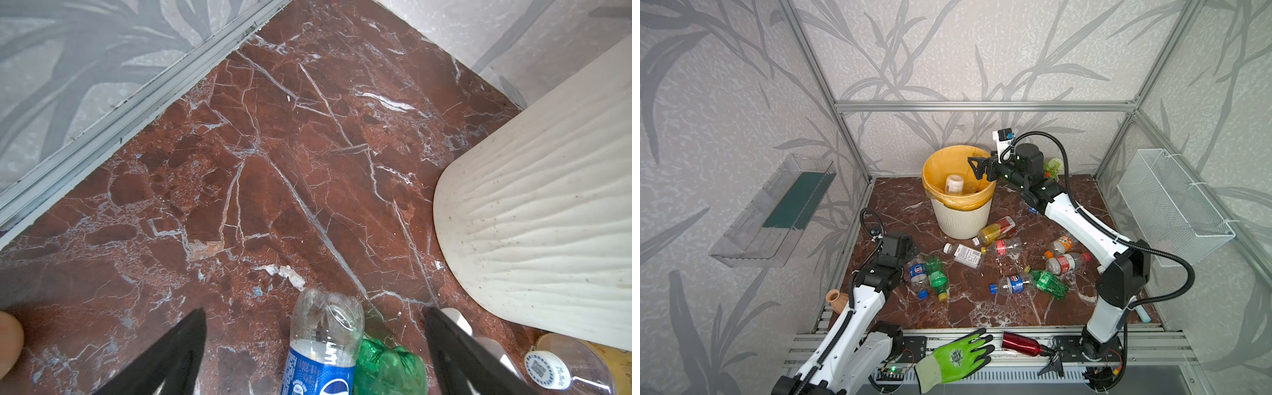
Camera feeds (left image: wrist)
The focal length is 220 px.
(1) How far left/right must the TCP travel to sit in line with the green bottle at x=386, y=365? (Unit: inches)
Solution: 2.4 inches right, more or less.
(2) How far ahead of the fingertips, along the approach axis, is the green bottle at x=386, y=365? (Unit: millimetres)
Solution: That'd be 42 millimetres.
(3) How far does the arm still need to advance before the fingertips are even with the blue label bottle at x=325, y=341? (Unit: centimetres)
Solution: It's 4.4 centimetres.
